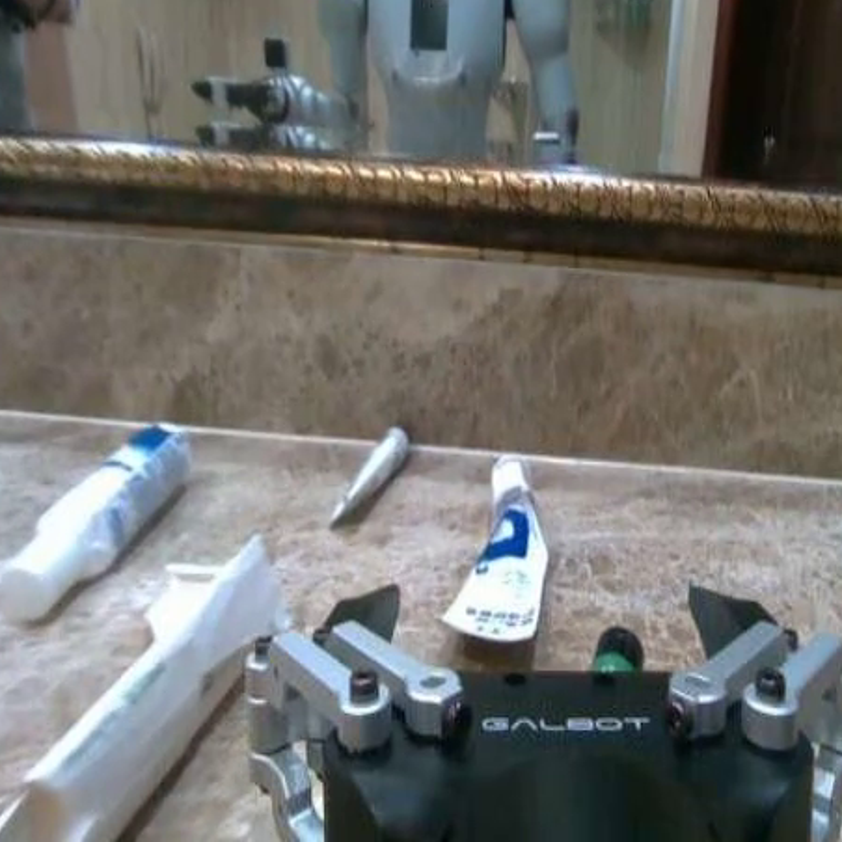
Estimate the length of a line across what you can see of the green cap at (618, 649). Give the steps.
Physical size ≈ 2.2 cm
Edge pixels: (597, 649), (643, 649)
Apparent size = 643 - 597 = 46 px
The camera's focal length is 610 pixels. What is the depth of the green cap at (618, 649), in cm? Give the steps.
Depth = focal length * physical size / apparent size = 610 * 2.2 / 46 = 29.2 cm
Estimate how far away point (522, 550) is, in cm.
37.8
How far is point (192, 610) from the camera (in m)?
0.26
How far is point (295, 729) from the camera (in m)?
0.15
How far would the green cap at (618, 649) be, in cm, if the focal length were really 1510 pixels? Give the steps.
Depth = focal length * physical size / apparent size = 1510 * 2.2 / 46 = 72.2 cm
